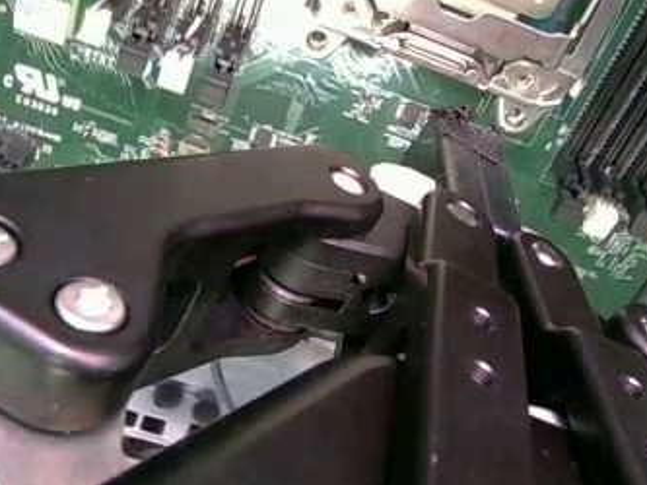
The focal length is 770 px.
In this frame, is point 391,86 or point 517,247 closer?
point 517,247

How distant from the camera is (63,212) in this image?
0.083 meters

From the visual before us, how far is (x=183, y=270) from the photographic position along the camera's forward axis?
95 millimetres

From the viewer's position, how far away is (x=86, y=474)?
72 millimetres

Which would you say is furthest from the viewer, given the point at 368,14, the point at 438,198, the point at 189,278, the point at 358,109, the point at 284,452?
the point at 358,109

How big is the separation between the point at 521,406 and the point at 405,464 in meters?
0.017

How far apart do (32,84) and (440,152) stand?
0.120 metres

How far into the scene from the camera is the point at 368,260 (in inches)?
4.42

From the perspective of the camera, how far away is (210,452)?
0.225 ft

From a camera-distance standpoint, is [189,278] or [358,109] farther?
[358,109]

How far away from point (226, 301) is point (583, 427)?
51 mm

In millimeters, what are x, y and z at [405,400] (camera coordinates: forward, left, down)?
(81, -9, 17)

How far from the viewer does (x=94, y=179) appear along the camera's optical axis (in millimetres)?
90

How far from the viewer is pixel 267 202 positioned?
10.1 cm

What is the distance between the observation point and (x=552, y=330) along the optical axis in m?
0.103

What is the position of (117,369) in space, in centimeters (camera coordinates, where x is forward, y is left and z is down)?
(7.1, 1.8, 1.1)

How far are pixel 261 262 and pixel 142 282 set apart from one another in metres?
0.033

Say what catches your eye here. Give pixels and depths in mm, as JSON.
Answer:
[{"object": "cpu cover", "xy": [438, 39], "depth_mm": 186}]
